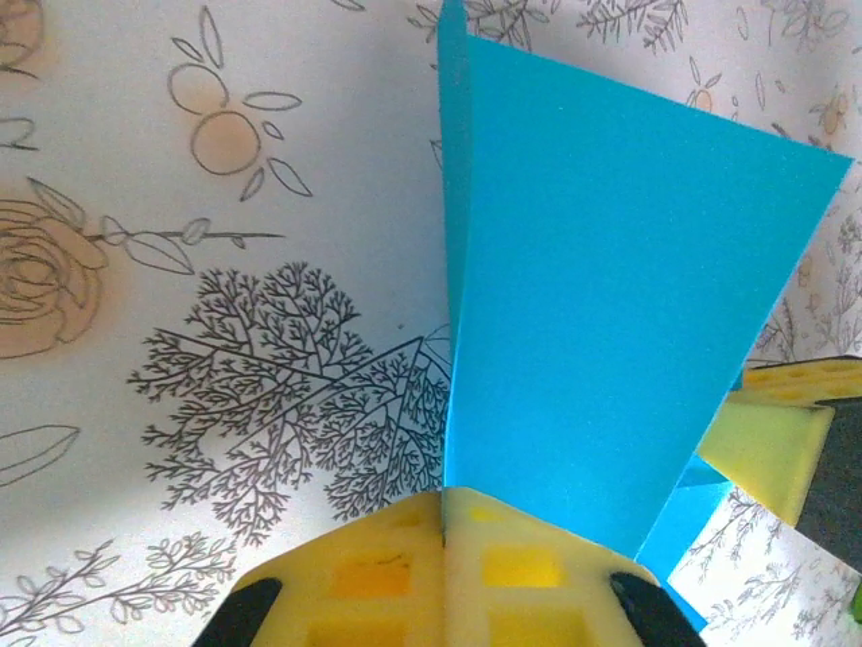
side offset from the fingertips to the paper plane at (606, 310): Right by 0.039 m
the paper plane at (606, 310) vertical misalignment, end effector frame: Up by 0.020 m
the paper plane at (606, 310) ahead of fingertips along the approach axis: 0.044 m
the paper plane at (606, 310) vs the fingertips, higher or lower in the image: Higher
